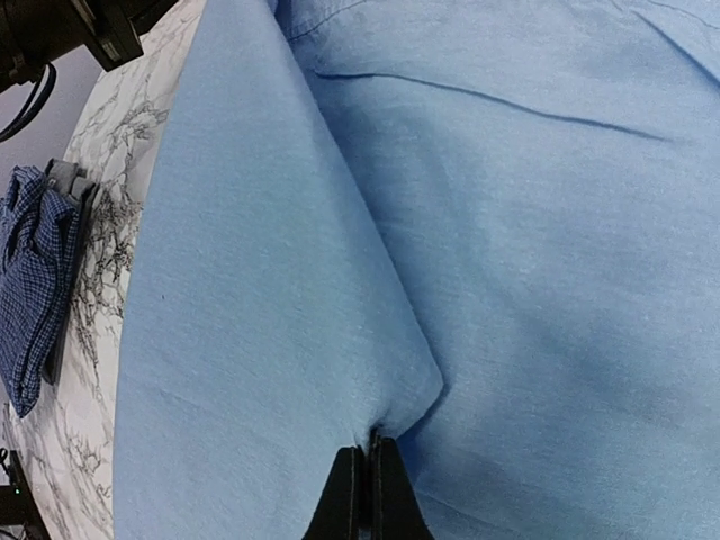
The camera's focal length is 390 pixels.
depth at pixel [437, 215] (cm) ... 13.3
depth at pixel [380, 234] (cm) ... 14.3
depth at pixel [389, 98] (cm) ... 15.4
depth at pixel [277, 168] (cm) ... 17.4
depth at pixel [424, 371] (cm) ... 12.2
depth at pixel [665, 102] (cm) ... 9.4
